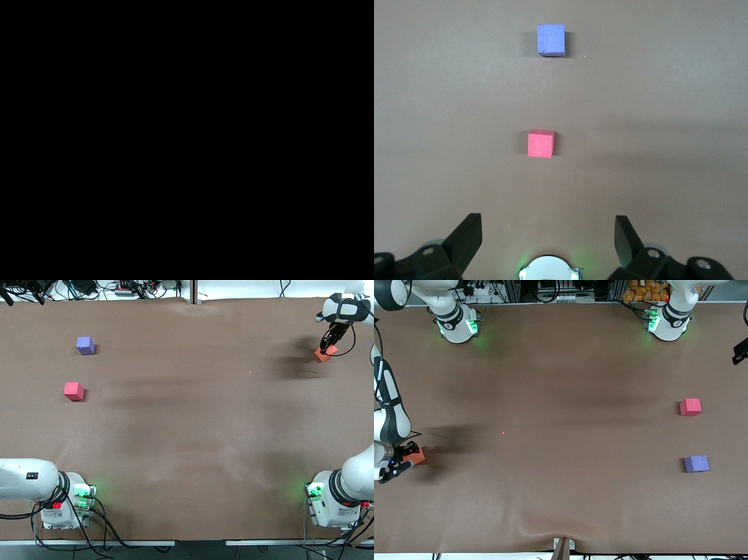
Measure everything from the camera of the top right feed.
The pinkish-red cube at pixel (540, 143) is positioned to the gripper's left.
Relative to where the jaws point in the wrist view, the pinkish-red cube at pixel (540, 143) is 24 mm up.
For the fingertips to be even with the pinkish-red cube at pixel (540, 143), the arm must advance 404 mm.
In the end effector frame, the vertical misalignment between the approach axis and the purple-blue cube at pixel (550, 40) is 260 mm up.
